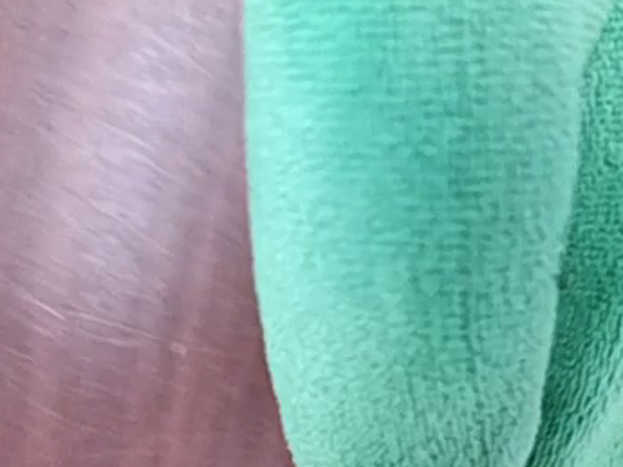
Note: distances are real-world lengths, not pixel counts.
The distance separating pixel x=105, y=13 and pixel x=506, y=103 is roughly 2.4in.
In camera coordinates, pixel x=100, y=26 has a depth of 3.5in.
Comparing how far pixel x=112, y=303 and pixel x=439, y=20 are from the camera, the nearer is pixel x=439, y=20.
